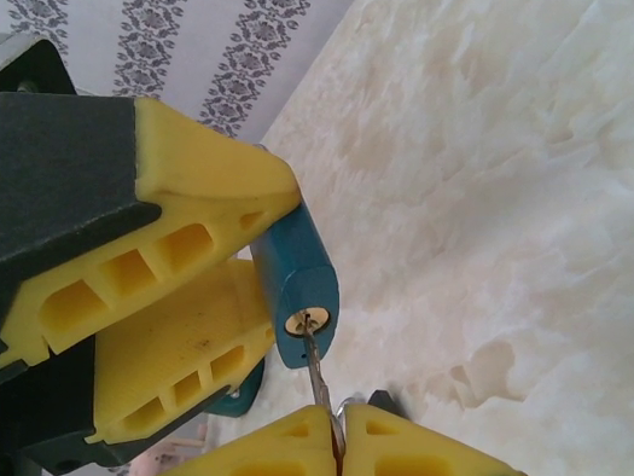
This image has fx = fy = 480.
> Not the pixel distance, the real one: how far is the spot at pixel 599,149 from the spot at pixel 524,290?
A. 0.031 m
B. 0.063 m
B
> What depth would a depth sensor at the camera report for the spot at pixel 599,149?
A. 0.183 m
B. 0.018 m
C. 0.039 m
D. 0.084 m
A
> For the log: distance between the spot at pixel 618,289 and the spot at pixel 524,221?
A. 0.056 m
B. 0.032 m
A
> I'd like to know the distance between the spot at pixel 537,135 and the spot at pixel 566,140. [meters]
0.019 m
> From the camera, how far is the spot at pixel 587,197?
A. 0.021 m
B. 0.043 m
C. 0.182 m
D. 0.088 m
C
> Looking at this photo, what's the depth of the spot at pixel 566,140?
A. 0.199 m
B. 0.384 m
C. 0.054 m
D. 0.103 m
A
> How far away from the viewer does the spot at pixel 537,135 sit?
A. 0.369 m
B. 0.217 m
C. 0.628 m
B
